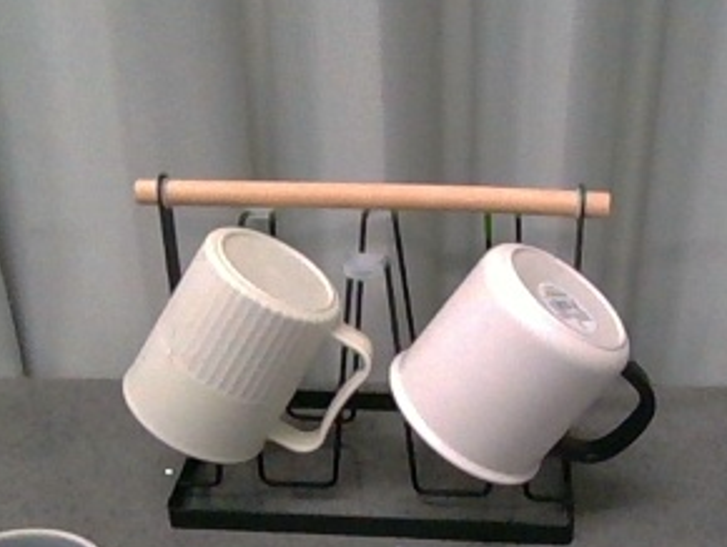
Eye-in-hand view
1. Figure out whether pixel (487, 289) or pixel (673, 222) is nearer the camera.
pixel (487, 289)
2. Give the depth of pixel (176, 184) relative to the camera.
0.541 m
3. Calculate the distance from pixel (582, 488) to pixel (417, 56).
0.284 m
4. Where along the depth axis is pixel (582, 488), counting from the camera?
0.580 m
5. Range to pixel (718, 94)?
0.631 m
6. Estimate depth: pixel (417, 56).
0.637 m
